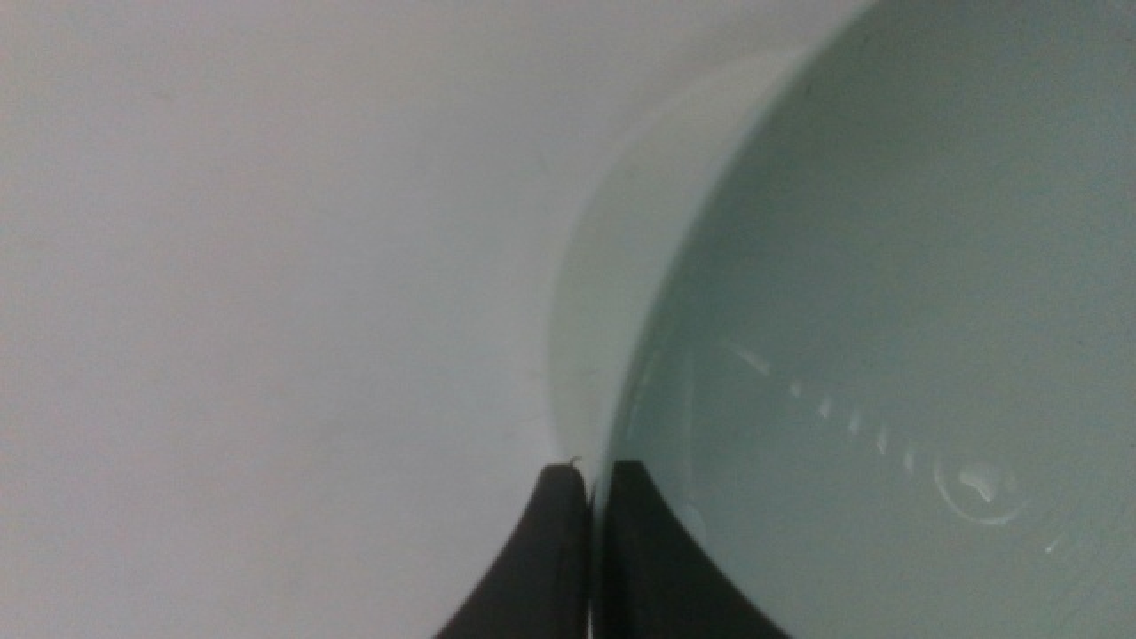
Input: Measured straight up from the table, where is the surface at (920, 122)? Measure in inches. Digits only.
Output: 4.8
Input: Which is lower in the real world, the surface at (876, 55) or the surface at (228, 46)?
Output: surface at (228, 46)
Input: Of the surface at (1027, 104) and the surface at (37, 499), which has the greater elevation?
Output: surface at (1027, 104)
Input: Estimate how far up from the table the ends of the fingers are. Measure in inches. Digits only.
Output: 5.0
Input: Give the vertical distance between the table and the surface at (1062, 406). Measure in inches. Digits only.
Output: 4.5
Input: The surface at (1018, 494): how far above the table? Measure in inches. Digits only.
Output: 4.4
